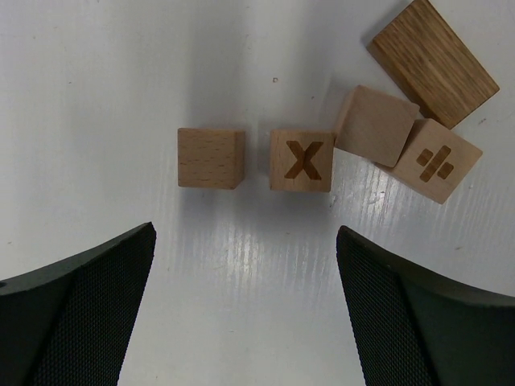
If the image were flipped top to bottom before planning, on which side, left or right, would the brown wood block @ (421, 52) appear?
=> Right.
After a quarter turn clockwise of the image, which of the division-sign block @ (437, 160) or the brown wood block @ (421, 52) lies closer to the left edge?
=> The division-sign block.
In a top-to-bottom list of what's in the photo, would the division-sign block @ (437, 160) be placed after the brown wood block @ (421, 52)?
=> Yes.
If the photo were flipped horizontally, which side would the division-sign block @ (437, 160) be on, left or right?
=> Left.
